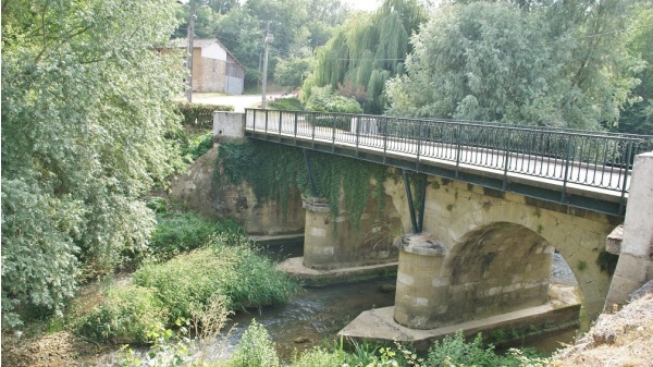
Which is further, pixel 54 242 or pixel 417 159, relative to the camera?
pixel 417 159

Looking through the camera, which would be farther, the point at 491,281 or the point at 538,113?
the point at 538,113

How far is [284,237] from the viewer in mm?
23312

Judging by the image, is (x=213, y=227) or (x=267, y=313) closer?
(x=267, y=313)

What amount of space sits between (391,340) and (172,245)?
29.1 ft

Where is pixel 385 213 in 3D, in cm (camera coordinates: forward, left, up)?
(1939, -207, -106)

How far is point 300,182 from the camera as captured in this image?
20.2m

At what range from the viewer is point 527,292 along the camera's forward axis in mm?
15602

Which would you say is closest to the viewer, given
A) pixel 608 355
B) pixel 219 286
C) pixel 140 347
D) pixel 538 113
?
pixel 608 355

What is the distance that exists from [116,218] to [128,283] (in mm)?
2771

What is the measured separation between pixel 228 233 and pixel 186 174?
356 cm

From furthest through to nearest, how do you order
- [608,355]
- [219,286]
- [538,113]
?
1. [538,113]
2. [219,286]
3. [608,355]

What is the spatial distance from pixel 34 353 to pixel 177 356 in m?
6.88

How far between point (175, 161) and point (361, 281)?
7.32 m

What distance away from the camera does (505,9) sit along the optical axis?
21.0 meters

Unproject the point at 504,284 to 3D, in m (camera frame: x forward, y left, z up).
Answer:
(15.11, -4.84, -2.75)

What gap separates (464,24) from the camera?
854 inches

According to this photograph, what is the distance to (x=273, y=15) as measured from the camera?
66812mm

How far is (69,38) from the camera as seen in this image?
1117 cm

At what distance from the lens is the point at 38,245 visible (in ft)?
32.0

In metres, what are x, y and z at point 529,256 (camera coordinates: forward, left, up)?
(15.16, -5.54, -1.99)

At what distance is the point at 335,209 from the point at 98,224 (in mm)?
8600

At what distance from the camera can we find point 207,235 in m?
20.2
